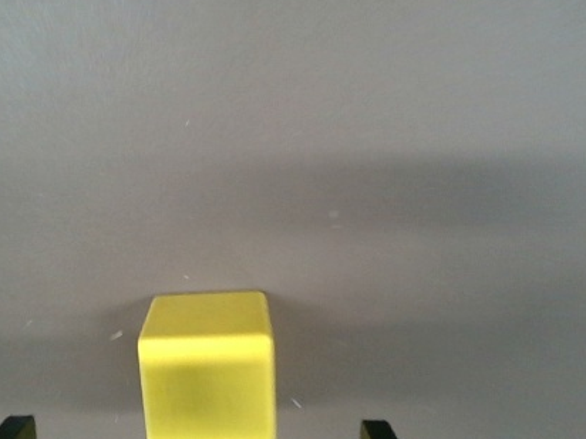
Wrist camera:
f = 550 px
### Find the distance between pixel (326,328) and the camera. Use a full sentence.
The camera sees pixel (326,328) at a depth of 259 mm.

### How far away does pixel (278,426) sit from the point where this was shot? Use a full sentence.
From where the picture was taken, pixel (278,426) is about 268 mm away.

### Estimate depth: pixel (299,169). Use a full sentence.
As far as I can tell, pixel (299,169) is 241 mm from the camera.

